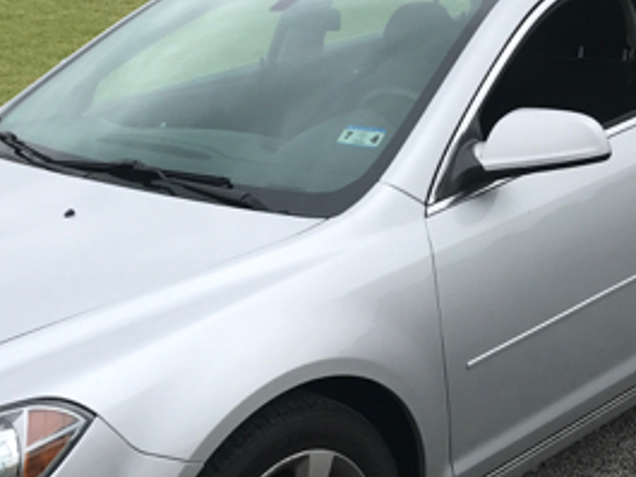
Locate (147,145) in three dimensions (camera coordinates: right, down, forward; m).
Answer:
(-0.46, -0.25, 3.26)

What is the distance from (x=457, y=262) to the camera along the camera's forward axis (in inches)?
112

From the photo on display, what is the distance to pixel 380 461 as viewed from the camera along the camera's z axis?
2.72m

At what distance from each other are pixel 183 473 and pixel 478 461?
3.25ft

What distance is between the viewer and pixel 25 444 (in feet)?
7.11

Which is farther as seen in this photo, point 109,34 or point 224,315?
point 109,34

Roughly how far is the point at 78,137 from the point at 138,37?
613 millimetres

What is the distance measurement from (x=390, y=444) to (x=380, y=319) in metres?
0.36

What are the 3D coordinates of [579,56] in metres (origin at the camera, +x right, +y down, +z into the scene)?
(0.73, -0.51, 3.42)

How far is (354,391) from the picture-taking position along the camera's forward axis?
8.84ft

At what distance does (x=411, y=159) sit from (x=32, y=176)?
1.03 metres

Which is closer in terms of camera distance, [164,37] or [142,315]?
[142,315]

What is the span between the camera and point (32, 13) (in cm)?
1667

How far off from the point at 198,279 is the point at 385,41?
1.07 m

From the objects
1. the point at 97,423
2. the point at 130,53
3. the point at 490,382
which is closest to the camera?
the point at 97,423

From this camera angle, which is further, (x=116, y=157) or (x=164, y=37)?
(x=164, y=37)

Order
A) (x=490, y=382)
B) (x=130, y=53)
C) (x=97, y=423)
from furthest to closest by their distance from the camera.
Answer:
(x=130, y=53), (x=490, y=382), (x=97, y=423)

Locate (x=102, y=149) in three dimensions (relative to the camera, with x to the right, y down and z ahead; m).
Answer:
(-0.59, -0.24, 3.30)

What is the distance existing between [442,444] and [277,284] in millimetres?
646

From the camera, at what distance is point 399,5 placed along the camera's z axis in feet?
11.1

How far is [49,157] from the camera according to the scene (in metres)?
3.35

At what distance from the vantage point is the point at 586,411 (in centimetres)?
334

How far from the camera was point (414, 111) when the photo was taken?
298cm
